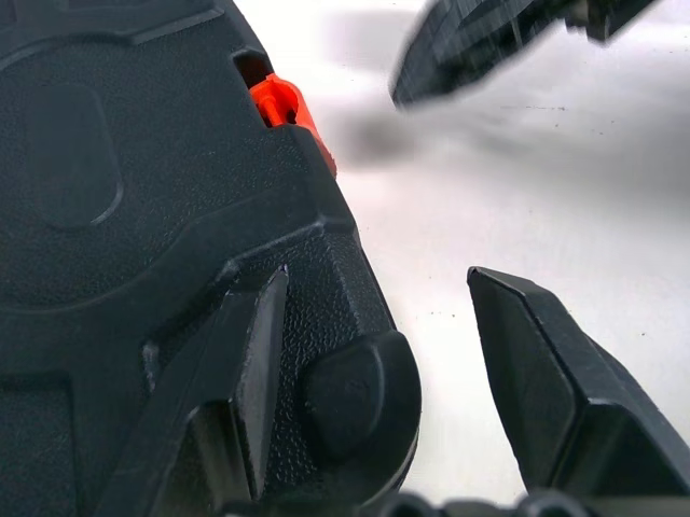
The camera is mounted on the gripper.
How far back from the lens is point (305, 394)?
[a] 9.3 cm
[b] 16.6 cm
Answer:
a
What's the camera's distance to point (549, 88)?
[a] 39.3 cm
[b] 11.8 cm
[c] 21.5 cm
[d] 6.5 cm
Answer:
c
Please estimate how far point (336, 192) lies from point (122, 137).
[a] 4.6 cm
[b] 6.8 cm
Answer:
b
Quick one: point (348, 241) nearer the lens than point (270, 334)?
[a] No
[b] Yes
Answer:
a
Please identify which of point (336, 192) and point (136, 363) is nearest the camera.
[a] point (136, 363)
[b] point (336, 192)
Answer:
a
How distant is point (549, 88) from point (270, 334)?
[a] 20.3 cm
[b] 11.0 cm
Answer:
a
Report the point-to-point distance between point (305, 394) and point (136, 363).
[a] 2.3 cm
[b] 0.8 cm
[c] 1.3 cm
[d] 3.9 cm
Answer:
d
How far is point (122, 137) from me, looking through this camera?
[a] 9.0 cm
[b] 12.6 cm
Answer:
b
